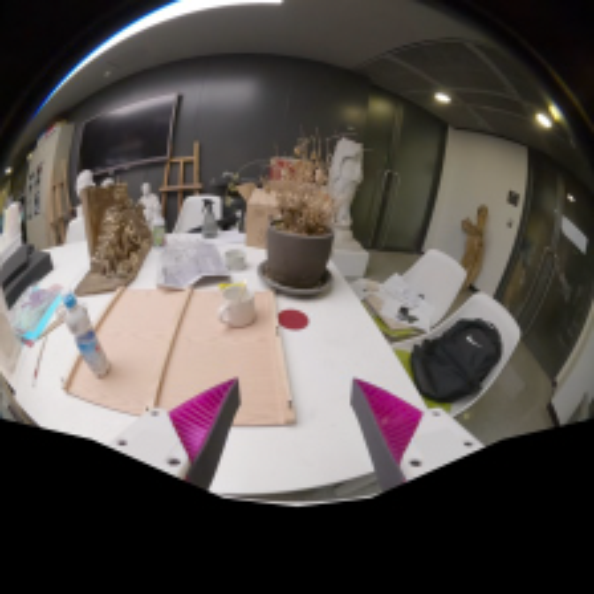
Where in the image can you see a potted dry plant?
(300,250)
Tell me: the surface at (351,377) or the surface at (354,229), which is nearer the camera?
the surface at (351,377)
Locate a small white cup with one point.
(237,306)
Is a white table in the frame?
yes
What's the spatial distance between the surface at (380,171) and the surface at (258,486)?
3.544m
